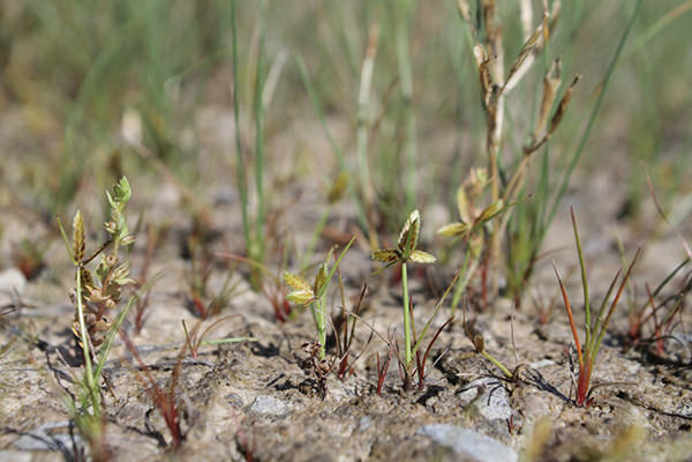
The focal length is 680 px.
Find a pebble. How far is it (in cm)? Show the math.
Position in the image: (46, 438)
Edge pixels: (13, 442), (79, 436)
Apparent size = sqrt((79 - 13)^2 + (442 - 436)^2) = 66 px
Physical size ≈ 1.2 cm
Distance = focal length * physical size / apparent size = 680 * 1.2 / 66 = 12.4 cm
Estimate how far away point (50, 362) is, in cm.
14.9
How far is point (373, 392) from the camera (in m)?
0.144
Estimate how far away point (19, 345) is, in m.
0.153
